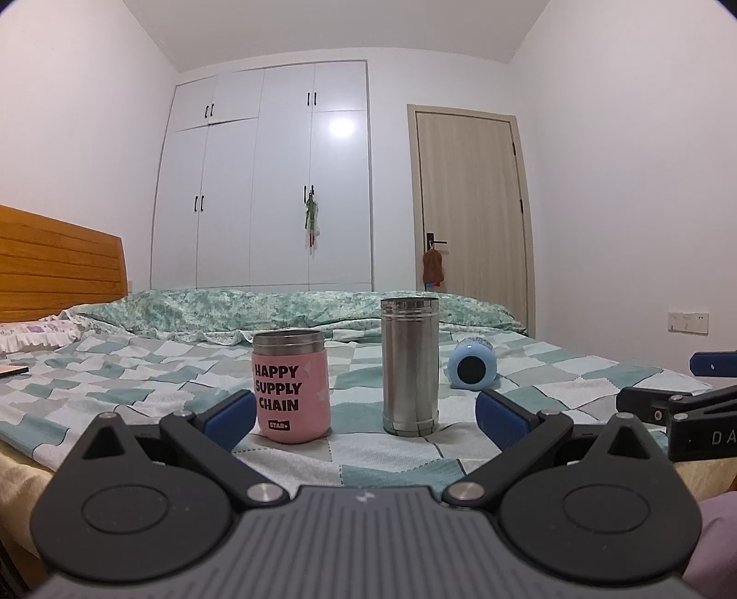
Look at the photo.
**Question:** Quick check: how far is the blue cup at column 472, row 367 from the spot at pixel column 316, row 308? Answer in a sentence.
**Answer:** The straight-line distance between the blue cup at column 472, row 367 and the spot at pixel column 316, row 308 is 76.6 cm.

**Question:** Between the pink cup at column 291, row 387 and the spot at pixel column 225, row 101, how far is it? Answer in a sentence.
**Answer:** The Euclidean distance from the spot at pixel column 225, row 101 to the pink cup at column 291, row 387 measures 289.5 cm.

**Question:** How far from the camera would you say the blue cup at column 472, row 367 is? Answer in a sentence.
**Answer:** The blue cup at column 472, row 367 has a depth from the camera of 51.9 cm.

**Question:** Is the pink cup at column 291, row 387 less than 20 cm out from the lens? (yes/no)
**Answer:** No

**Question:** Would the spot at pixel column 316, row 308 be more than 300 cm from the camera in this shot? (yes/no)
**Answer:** No

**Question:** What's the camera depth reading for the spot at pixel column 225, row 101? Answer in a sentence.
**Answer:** The depth of the spot at pixel column 225, row 101 is 230.8 cm.

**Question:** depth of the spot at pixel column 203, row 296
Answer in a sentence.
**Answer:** The camera is separated from the spot at pixel column 203, row 296 by 132.6 cm.

